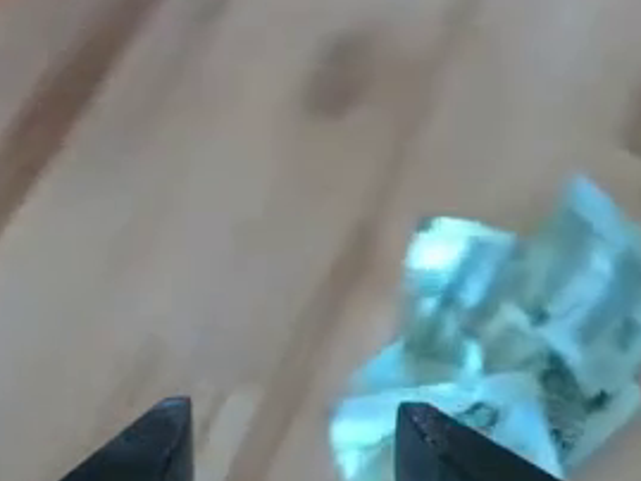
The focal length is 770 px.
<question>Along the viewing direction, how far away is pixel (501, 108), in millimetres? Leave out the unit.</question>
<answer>286</answer>
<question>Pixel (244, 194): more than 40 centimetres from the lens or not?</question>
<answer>No.</answer>
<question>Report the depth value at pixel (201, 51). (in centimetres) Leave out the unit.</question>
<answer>25.7</answer>
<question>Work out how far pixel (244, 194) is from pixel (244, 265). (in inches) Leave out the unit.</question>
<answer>0.9</answer>
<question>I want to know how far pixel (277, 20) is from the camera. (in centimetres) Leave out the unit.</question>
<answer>27.1</answer>
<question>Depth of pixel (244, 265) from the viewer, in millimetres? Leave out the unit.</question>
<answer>234</answer>
